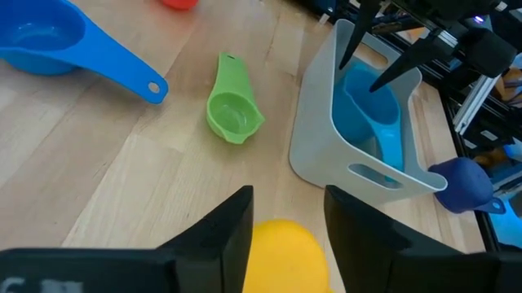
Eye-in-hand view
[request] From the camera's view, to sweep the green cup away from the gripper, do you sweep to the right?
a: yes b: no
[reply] b
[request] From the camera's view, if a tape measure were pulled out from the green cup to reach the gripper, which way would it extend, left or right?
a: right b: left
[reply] a
